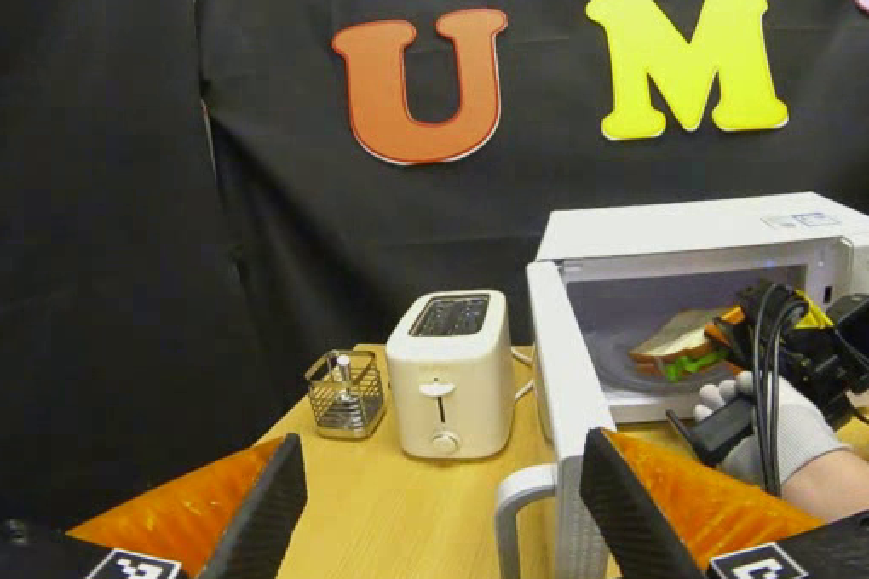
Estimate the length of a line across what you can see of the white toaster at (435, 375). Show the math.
Actual size ≈ 12.5 cm
Opposite edges: (388, 377), (512, 372)
Apparent size = √((512 − 388)² + (377 − 372)²) = 124 px
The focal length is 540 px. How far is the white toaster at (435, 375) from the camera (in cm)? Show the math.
Depth = focal length × actual size ÷ apparent size = 540 × 12.5 ÷ 124 = 54.4 cm
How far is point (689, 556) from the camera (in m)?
0.07
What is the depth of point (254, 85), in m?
0.89
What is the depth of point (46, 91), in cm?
60.4
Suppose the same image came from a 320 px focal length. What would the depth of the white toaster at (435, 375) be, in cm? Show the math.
Depth = focal length × actual size ÷ apparent size = 320 × 12.5 ÷ 124 = 32.3 cm
